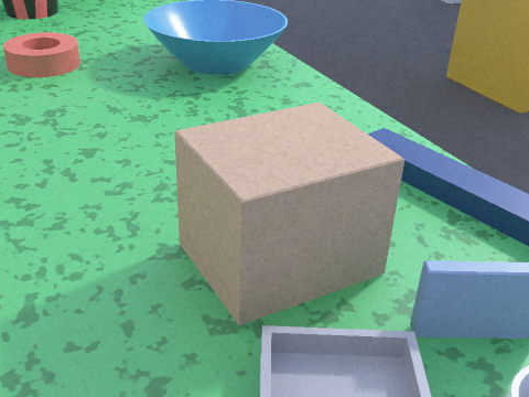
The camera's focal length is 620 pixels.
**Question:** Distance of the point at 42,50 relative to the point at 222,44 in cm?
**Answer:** 15.5

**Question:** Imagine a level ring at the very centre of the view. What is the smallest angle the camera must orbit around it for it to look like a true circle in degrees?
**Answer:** 58

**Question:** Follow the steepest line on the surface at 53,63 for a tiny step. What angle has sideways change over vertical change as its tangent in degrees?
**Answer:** 0

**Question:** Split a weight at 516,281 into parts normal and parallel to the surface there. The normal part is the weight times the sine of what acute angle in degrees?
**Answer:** 0

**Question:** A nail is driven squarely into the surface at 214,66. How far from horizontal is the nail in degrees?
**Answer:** 42

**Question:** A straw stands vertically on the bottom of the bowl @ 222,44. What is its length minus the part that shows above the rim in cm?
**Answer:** 3.7

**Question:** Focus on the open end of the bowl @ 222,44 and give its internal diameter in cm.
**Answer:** 12.1

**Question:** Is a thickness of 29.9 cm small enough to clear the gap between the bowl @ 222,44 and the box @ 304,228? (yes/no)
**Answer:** no

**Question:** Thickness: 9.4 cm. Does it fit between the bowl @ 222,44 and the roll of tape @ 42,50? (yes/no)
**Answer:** no

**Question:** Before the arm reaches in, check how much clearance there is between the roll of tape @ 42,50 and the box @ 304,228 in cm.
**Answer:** 26.7

